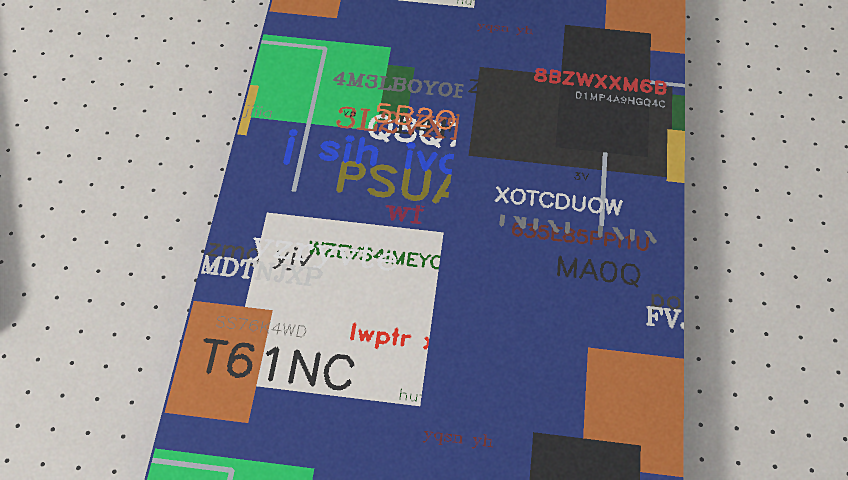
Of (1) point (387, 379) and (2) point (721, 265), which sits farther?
(2) point (721, 265)

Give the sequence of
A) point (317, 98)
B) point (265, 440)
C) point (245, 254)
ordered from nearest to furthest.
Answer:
point (265, 440)
point (245, 254)
point (317, 98)

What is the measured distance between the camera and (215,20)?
34.8 centimetres

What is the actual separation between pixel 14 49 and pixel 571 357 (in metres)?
0.208

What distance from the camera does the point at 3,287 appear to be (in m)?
0.299

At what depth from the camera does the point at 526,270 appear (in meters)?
0.292

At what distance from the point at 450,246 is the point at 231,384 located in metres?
0.072

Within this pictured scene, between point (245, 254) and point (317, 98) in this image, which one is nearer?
point (245, 254)

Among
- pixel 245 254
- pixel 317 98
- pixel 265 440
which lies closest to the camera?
pixel 265 440

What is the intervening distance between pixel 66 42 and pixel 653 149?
0.637ft

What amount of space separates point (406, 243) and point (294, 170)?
42 millimetres

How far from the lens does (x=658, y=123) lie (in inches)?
12.47

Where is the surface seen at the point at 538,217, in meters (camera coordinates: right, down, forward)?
(0.033, -0.007, 0.300)

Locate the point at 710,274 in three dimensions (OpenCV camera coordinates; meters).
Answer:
(0.084, 0.010, 0.303)

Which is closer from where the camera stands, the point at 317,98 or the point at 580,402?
the point at 580,402

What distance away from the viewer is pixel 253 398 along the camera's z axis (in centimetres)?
27.3

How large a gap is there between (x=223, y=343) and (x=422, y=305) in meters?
0.055

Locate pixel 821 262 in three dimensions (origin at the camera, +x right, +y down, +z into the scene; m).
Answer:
(0.117, 0.007, 0.305)

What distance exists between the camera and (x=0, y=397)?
283mm

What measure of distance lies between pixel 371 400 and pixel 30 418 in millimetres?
93

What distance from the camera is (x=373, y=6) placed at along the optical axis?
0.339m

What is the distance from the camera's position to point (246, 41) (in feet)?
1.129

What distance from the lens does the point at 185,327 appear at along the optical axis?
284 mm
